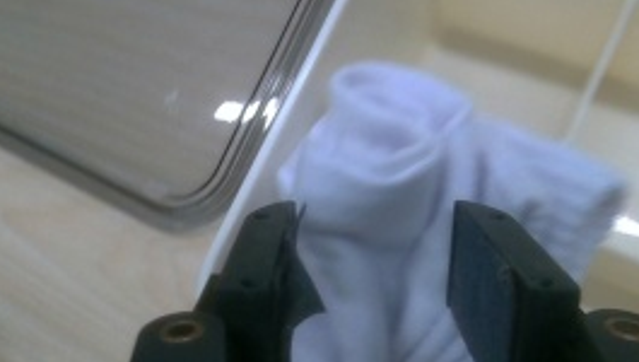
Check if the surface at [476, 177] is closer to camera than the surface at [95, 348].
Yes
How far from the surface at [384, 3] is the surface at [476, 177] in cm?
7.6
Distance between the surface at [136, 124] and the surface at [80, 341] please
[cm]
9.2
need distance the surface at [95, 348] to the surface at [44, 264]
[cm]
4.4
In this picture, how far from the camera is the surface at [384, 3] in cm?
15.5
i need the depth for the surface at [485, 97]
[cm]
18.9
